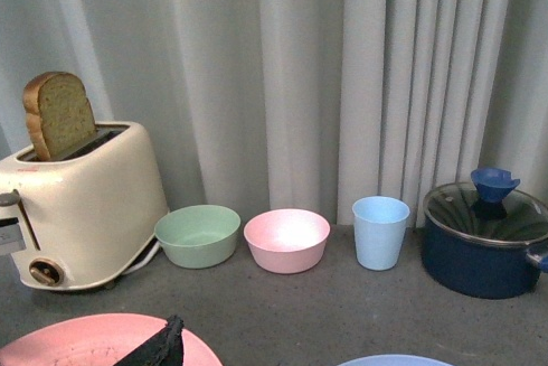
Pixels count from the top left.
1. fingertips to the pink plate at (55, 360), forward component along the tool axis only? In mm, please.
212 mm
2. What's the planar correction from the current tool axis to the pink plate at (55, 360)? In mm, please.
left by 254 mm, down by 225 mm
